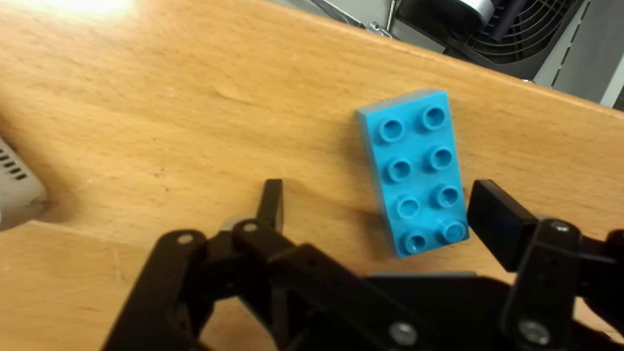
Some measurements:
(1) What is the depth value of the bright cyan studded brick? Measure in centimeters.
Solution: 15.5
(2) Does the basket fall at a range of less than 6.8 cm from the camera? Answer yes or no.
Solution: Not in view
